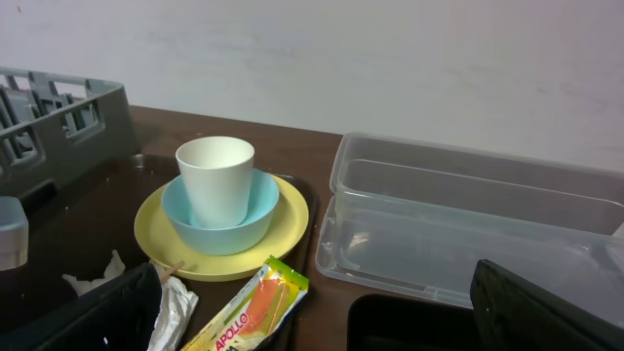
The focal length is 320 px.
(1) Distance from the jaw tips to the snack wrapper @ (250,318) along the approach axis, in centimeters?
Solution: 10.6 cm
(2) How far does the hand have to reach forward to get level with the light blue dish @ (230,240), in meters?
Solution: 0.177 m
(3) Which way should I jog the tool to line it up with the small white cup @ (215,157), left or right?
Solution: left
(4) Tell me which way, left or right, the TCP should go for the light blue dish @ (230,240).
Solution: left
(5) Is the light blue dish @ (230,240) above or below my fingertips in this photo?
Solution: above
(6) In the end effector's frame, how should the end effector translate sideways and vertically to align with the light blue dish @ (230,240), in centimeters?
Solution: 7.6 cm to the left; 11.2 cm down
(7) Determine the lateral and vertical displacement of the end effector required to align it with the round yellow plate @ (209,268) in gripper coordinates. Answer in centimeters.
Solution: 9.6 cm to the left; 13.5 cm down
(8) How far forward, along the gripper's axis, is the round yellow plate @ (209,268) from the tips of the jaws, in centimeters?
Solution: 16.3 cm
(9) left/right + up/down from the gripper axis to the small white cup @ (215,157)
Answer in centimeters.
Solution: 10.3 cm to the left; 5.5 cm down
